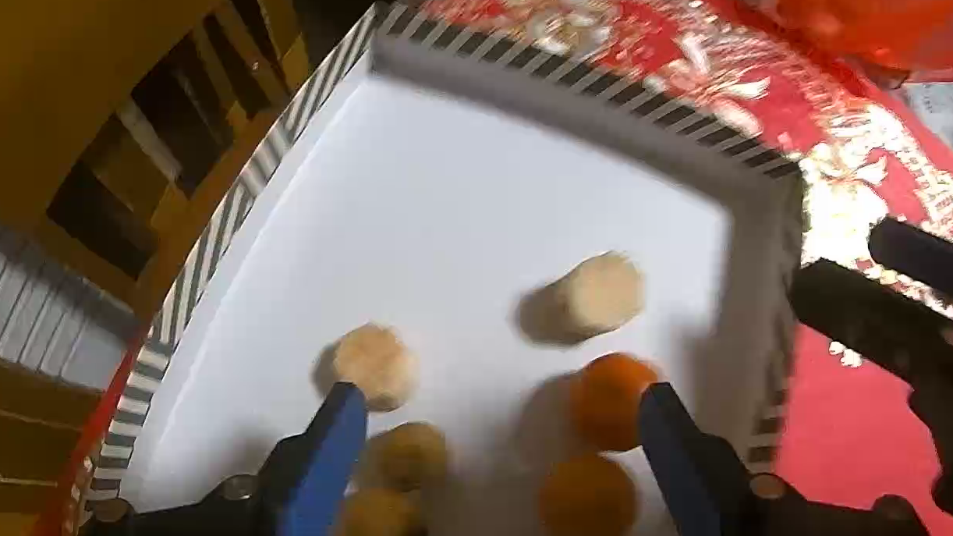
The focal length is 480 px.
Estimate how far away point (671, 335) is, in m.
0.192
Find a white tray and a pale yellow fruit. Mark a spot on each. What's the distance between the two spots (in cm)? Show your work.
White tray: at (449, 180), depth ≈ 21.0 cm
Pale yellow fruit: at (371, 356), depth ≈ 16.1 cm
Offset across the image ≈ 7.3 cm
Depth offset = 21.0 - 16.1 = 4.9 cm
Total distance = √(offset across the image² + depth offset²) = √(7.3² + 4.9²) = 8.8 cm
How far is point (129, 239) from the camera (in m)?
0.529
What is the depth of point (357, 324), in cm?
18.2
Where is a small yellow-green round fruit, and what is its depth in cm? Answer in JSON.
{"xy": [380, 522], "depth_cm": 13.5}
